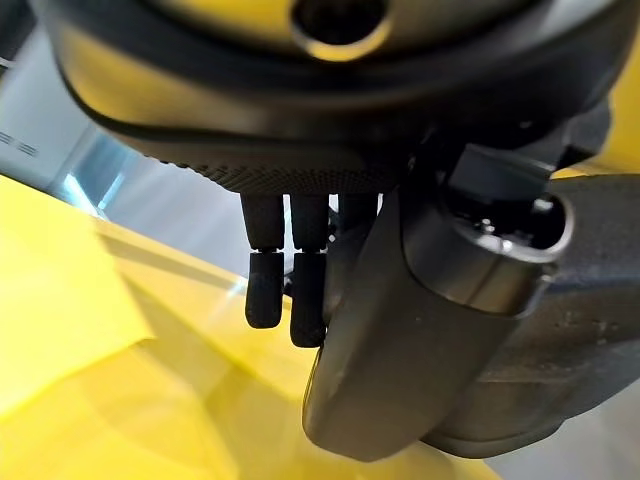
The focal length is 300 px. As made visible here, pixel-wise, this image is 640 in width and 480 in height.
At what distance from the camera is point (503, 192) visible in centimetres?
5.3

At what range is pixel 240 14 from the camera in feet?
0.135

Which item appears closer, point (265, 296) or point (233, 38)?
point (233, 38)

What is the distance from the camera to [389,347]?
0.064 meters

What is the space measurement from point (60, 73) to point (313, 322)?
0.105 m

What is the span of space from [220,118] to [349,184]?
0.034m

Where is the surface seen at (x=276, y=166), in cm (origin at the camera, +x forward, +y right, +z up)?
(6.6, -1.3, 1.9)

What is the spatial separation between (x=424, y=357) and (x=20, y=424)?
0.110 meters

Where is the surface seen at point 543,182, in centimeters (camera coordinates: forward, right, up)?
(5.1, 3.5, 1.2)

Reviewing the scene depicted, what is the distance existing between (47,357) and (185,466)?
0.061 meters

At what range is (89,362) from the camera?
11.3 cm

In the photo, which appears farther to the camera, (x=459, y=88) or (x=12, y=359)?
(x=12, y=359)

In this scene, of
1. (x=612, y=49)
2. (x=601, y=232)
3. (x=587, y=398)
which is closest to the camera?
(x=612, y=49)

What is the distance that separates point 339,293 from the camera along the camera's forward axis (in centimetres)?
9.8

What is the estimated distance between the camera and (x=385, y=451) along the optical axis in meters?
0.085

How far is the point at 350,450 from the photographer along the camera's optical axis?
8.9 cm

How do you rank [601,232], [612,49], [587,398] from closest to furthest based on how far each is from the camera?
[612,49] → [601,232] → [587,398]

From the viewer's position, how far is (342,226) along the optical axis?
0.119m

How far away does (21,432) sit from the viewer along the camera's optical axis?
0.260ft

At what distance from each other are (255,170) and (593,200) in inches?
3.34

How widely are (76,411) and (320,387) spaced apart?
0.080 m

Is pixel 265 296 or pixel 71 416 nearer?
pixel 71 416

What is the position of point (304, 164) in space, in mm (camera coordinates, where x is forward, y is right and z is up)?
(63, -7, 19)
